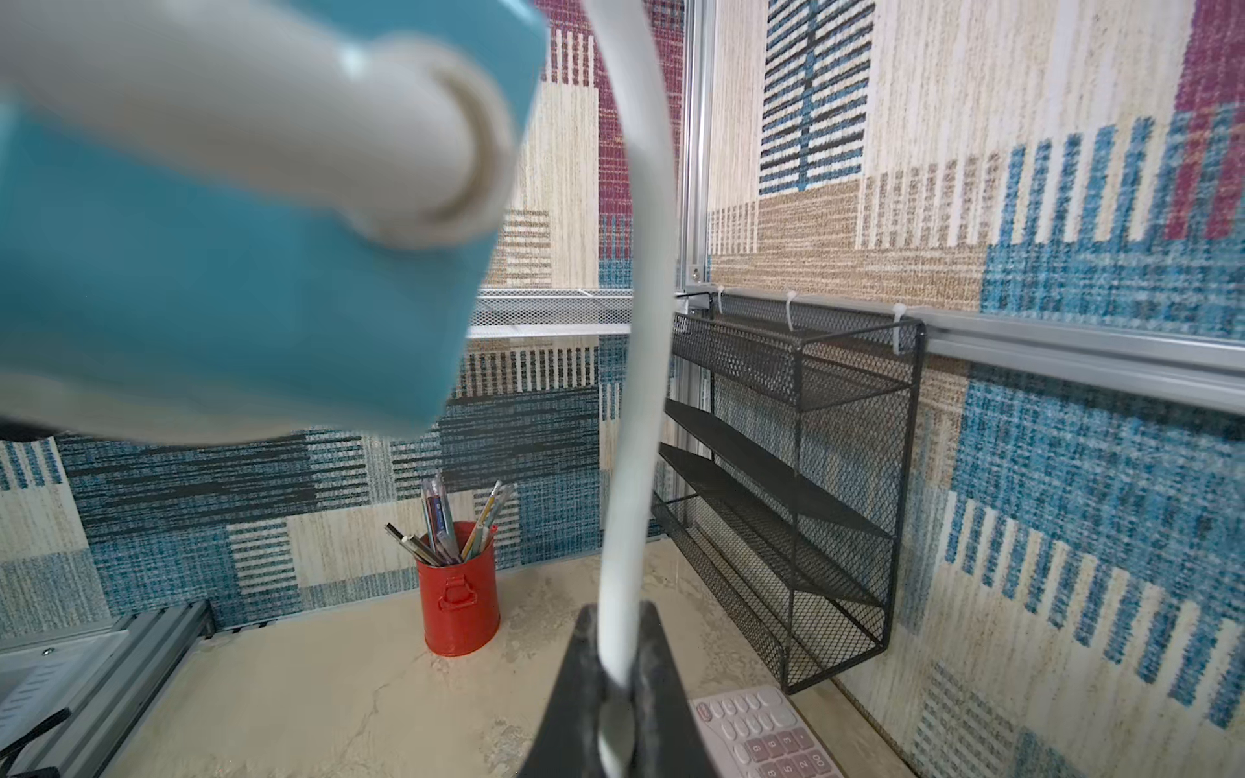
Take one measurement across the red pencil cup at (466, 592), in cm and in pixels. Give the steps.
Physical span ≈ 8.6 cm
Edge pixels: (420, 595), (496, 591)
Apparent span = √((496 − 420)² + (595 − 591)²) = 76 px
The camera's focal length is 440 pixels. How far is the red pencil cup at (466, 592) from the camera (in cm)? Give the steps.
Depth = focal length × physical span / apparent span = 440 × 8.6 / 76 = 49.8 cm
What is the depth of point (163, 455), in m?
0.561
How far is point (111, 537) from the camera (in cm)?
56.3
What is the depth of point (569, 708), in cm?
6.7
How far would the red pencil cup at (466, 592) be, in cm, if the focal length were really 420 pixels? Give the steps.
Depth = focal length × physical span / apparent span = 420 × 8.6 / 76 = 47.5 cm
